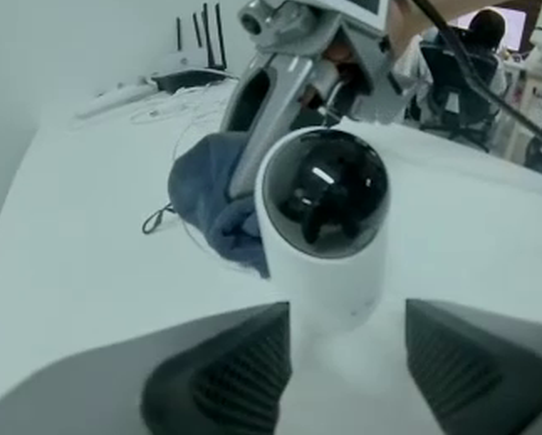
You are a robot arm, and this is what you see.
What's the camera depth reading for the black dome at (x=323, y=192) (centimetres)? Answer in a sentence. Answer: The black dome at (x=323, y=192) sits 9.3 centimeters from the camera.
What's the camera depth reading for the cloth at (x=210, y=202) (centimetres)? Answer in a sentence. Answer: The cloth at (x=210, y=202) sits 16.9 centimeters from the camera.
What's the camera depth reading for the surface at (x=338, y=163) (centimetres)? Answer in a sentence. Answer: The surface at (x=338, y=163) sits 9.5 centimeters from the camera.
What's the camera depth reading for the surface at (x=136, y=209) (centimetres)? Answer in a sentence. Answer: The surface at (x=136, y=209) sits 27.5 centimeters from the camera.
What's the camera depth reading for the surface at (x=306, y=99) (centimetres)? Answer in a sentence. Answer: The surface at (x=306, y=99) sits 13.7 centimeters from the camera.
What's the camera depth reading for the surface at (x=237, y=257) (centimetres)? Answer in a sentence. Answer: The surface at (x=237, y=257) sits 17.3 centimeters from the camera.
